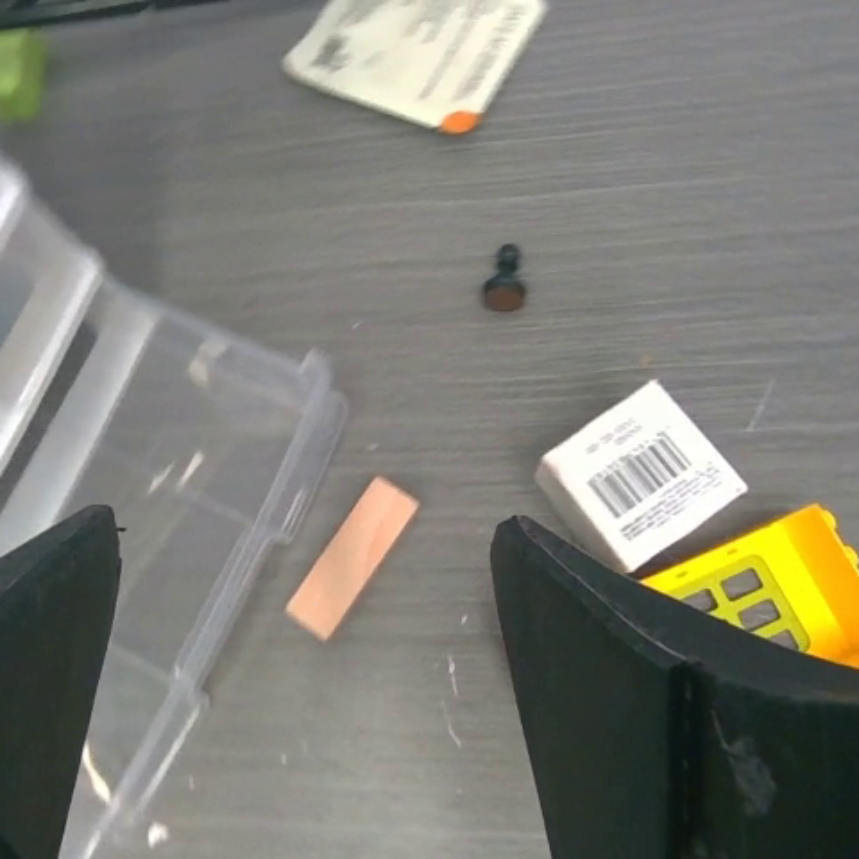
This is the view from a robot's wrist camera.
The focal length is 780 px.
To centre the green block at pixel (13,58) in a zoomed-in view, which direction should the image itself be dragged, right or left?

right

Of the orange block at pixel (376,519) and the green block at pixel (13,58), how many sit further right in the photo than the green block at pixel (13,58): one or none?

one

